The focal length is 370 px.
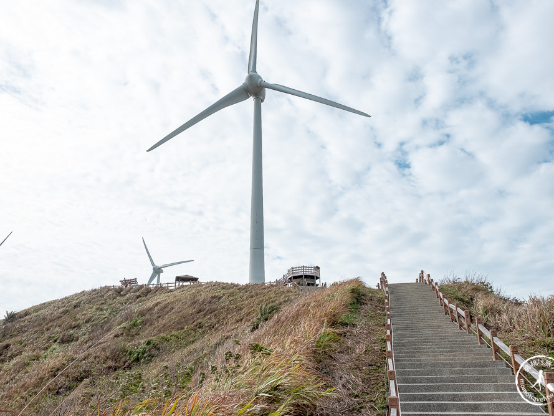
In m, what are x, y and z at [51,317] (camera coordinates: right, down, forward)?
(-20.53, 9.95, 33.20)

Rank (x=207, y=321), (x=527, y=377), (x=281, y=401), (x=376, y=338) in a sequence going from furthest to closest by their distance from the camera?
(x=207, y=321)
(x=376, y=338)
(x=527, y=377)
(x=281, y=401)

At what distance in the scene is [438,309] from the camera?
18915 millimetres

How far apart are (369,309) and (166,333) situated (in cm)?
1216

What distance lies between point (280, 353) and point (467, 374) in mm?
6002

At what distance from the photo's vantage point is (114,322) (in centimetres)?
2717

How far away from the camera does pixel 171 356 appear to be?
17.8 meters

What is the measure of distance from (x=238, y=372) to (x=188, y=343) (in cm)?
1311

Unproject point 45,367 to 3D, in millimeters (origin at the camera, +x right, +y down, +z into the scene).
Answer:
(-12171, 8388, 19147)

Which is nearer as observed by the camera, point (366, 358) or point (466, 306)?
point (366, 358)

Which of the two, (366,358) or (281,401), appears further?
(366,358)

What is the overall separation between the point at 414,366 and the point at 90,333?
78.5 ft

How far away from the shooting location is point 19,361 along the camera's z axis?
905 inches

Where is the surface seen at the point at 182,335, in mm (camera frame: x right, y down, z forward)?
(-5449, 7402, 21356)

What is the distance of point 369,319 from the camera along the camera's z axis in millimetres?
16420

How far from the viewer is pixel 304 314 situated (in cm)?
1475

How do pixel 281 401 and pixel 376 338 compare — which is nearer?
pixel 281 401

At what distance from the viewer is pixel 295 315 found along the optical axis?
48.7 ft

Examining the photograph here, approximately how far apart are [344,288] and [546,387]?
12.2 m

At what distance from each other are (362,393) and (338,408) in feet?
4.24

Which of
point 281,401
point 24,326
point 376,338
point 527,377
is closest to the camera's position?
point 281,401

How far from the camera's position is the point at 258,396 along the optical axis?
696cm

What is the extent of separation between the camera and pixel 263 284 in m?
31.3
